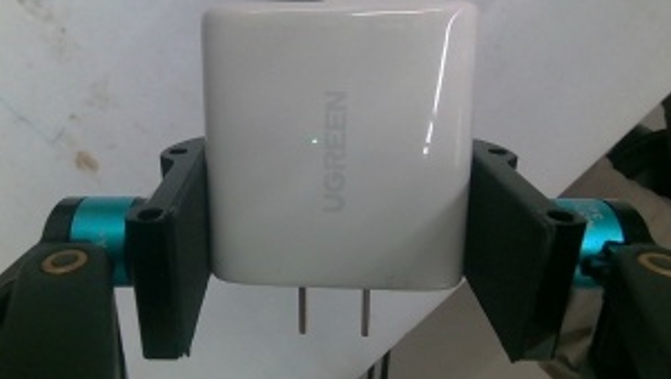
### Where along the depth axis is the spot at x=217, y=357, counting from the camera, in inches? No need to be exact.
I'd say 12 in.

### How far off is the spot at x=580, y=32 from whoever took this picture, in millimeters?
The camera is 280 mm from the spot at x=580, y=32.

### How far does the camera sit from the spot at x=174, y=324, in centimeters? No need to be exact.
Depth: 8 cm.

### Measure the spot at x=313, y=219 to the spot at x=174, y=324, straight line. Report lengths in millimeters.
I'd say 31 mm.

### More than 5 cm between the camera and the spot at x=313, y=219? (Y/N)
Y

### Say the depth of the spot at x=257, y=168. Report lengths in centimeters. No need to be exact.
The camera is 9 cm from the spot at x=257, y=168.

